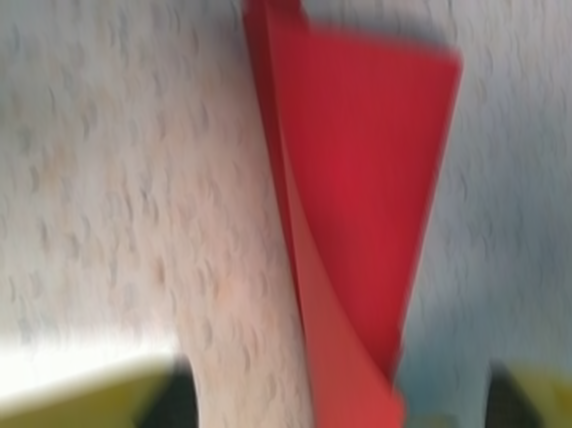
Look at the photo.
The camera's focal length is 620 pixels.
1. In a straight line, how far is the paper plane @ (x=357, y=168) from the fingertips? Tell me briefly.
The distance separating the paper plane @ (x=357, y=168) from the fingertips is 9.8 cm.
